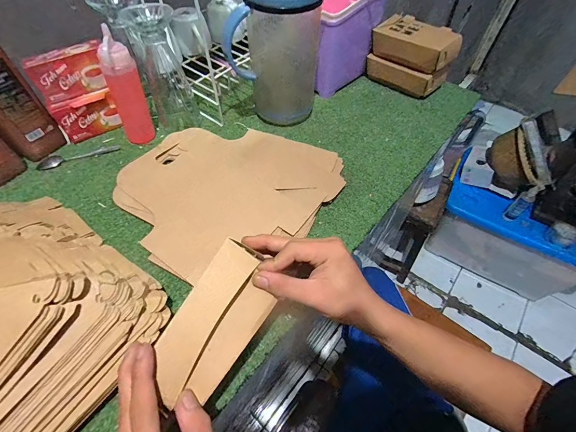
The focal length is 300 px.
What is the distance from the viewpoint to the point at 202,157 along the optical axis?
49.7 cm

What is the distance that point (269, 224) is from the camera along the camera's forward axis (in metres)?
0.418

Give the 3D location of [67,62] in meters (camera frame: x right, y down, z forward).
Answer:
(-0.358, -0.249, 0.482)

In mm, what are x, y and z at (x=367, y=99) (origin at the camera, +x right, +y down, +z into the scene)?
(170, -249, 636)

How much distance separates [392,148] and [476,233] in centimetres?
97.4

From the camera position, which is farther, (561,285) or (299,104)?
(561,285)

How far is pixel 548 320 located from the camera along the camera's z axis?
1.347 meters

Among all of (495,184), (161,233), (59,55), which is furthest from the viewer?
(495,184)

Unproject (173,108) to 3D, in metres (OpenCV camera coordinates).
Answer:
(-0.215, -0.202, 0.556)

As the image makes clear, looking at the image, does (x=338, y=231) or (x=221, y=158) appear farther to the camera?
(x=221, y=158)

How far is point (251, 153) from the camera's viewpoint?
0.489 m

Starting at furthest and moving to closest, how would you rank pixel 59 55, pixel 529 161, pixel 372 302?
1. pixel 529 161
2. pixel 59 55
3. pixel 372 302

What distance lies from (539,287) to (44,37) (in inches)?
73.05

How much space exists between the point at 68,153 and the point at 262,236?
444 mm

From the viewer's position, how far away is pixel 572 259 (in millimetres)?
1120

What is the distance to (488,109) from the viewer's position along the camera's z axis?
224.9cm

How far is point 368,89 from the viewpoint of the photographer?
2.162 feet

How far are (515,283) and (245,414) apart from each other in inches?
51.97

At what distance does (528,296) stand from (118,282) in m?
1.712

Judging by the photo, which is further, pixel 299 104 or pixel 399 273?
pixel 399 273

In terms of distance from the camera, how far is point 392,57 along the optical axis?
24.21 inches

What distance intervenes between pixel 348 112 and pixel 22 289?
56.8cm

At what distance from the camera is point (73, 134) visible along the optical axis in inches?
20.71
